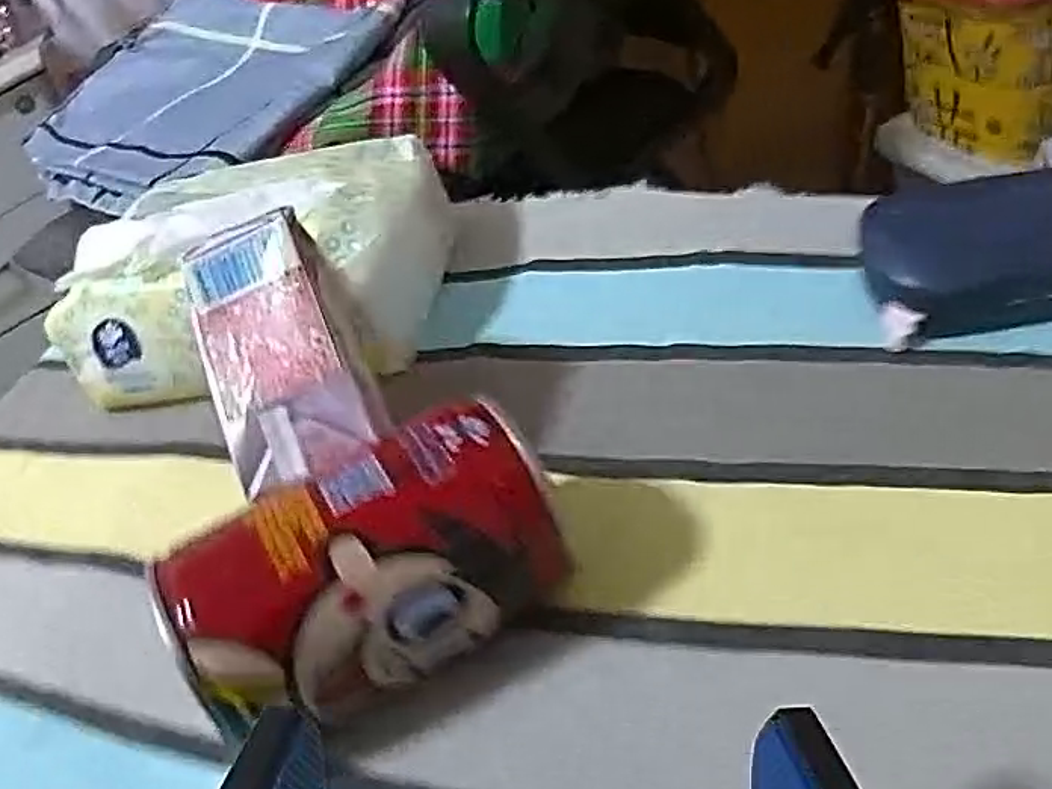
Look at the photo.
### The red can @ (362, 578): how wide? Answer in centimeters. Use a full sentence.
A gripper closing on the red can @ (362, 578) needs an opening of about 4.6 cm.

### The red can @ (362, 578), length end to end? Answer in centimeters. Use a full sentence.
The longest side of the red can @ (362, 578) is approximately 8.1 cm.

